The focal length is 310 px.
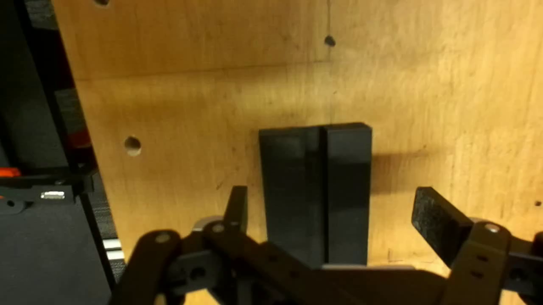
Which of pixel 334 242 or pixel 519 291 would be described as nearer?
pixel 519 291

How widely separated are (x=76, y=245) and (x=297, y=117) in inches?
11.76

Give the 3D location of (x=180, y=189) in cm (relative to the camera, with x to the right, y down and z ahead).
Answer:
(-5.8, 2.2, 19.7)

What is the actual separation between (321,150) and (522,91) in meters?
0.124

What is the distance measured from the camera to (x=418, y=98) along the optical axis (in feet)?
0.604

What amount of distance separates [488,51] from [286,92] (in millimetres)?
117

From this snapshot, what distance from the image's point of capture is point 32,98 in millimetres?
283

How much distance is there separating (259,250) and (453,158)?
16.0 centimetres

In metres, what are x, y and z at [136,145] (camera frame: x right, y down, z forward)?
(-0.082, -0.005, 0.186)

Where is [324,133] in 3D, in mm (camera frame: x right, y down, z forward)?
(30, -12, 179)

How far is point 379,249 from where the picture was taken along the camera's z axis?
218 millimetres

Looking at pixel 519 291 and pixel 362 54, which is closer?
pixel 519 291

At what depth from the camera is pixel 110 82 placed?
174 millimetres

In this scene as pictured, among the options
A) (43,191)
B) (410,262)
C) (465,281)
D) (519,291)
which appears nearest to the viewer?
(465,281)

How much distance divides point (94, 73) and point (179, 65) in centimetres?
4.7

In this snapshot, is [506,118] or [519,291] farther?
[506,118]

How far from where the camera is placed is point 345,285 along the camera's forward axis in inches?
2.98

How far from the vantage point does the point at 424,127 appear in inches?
7.49

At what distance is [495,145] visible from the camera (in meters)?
0.196

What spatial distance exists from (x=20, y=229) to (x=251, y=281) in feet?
1.148

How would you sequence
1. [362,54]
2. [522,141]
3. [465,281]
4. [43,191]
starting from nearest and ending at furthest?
[465,281] → [362,54] → [522,141] → [43,191]

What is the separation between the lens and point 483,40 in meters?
0.175

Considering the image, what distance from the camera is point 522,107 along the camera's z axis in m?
0.189
